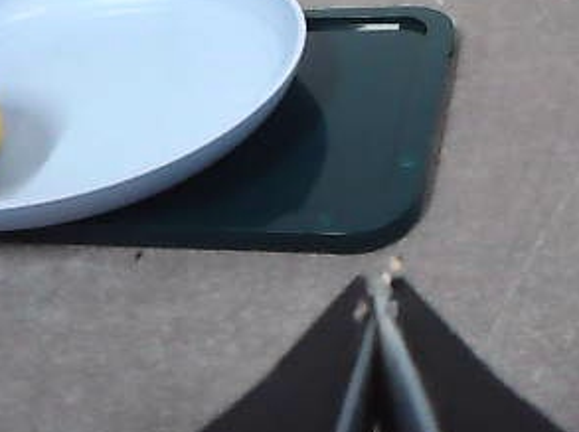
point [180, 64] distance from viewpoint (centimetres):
39.8
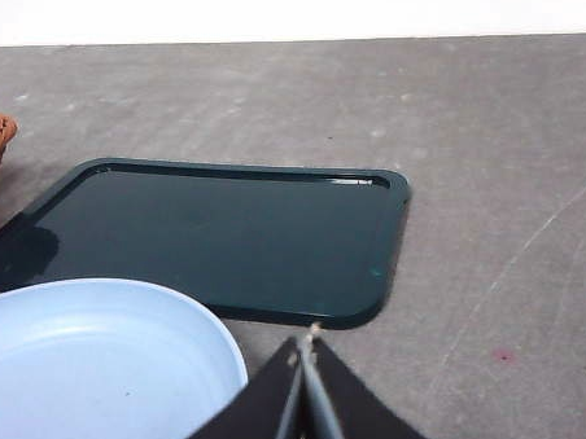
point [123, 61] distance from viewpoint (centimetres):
74.6
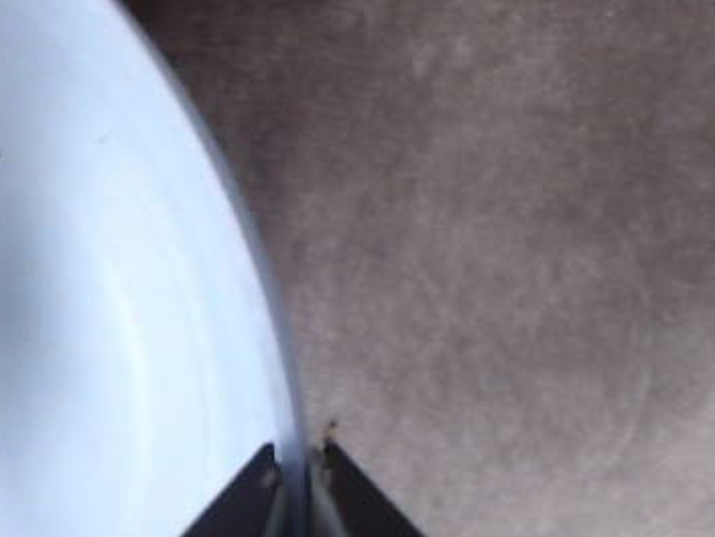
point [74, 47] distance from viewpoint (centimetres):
14.3
